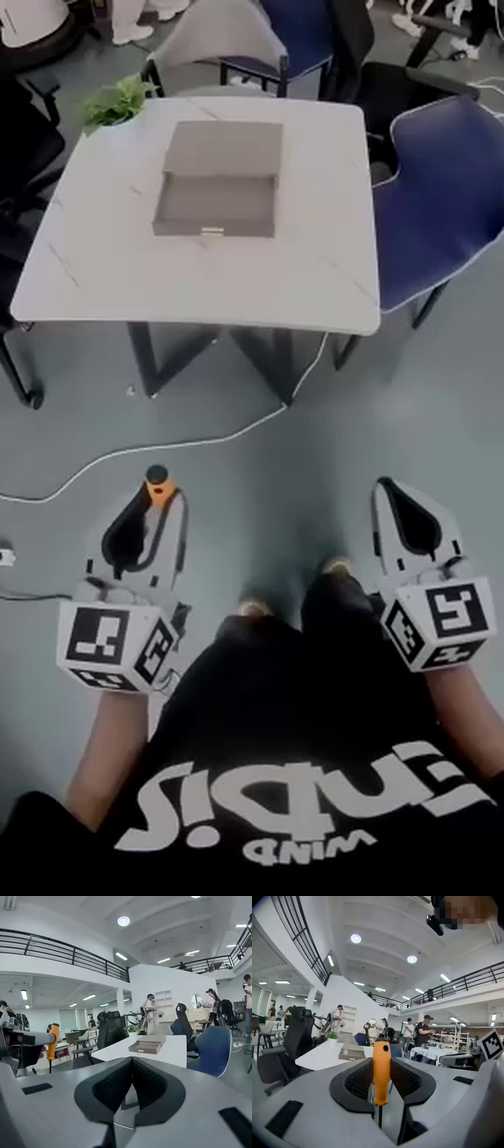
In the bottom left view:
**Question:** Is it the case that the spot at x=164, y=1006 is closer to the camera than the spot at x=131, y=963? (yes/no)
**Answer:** Yes.

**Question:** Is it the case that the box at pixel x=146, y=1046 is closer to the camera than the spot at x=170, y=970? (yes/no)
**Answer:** Yes.

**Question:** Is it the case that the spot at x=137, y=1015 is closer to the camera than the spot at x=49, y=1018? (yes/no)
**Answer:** Yes.

